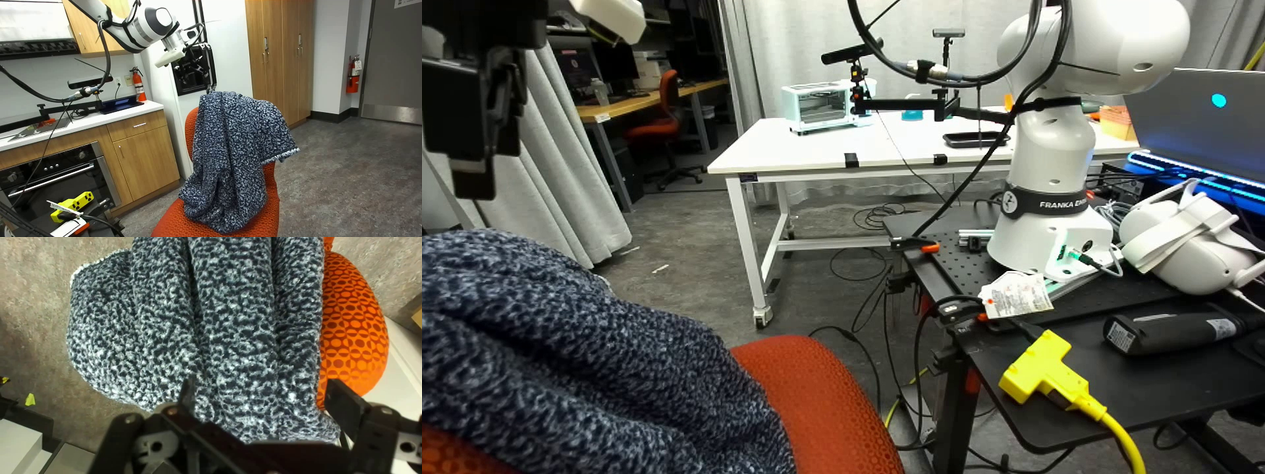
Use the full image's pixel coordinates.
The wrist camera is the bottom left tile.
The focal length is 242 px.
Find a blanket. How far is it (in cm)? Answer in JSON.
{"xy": [217, 328], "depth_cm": 28.5}
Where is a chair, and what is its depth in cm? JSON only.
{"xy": [354, 332], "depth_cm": 31.6}
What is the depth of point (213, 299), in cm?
29.0
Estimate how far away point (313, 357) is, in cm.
27.9
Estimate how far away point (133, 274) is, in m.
0.369
